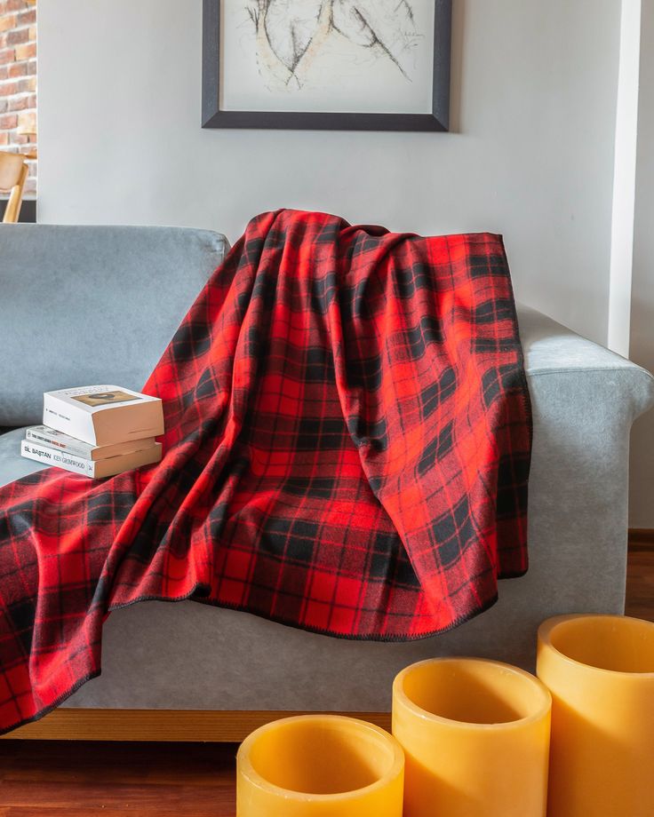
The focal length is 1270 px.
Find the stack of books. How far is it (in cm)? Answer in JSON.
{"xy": [97, 430], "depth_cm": 184.1}
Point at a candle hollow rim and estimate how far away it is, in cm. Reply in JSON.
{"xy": [320, 724], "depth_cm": 148.6}
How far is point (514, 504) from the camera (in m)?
1.651
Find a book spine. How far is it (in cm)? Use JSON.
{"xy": [57, 458], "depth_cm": 190.2}
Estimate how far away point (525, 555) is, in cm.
165.3
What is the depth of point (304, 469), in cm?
187.3
